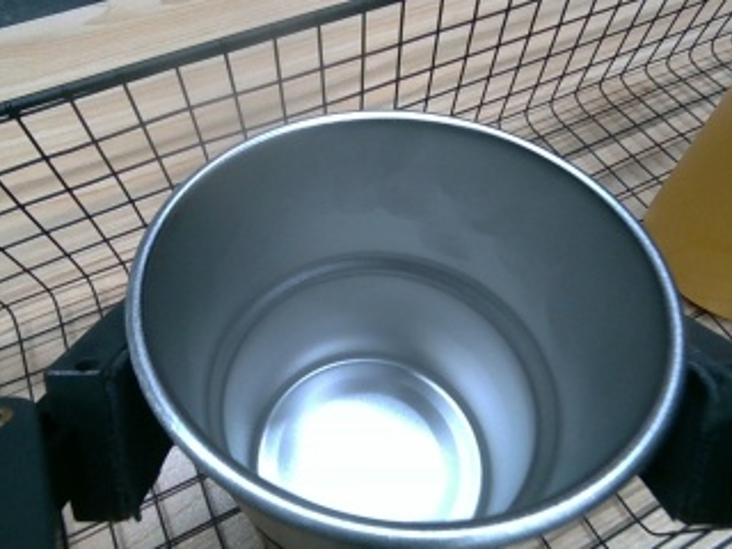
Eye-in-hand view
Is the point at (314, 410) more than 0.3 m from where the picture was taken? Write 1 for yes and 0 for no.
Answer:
0
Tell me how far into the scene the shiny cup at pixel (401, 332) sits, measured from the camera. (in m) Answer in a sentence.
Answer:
The camera is 0.126 m from the shiny cup at pixel (401, 332).
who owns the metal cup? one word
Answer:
Unknown
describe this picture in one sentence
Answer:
A view down into an empty shiny metal cup held between two black gripper fingers, over a black wire basket on a light wood-look surface, with part of a yellow-orange object at the right edge.
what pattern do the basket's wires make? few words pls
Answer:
a grid of open squares
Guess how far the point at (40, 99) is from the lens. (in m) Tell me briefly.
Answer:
0.109 m.
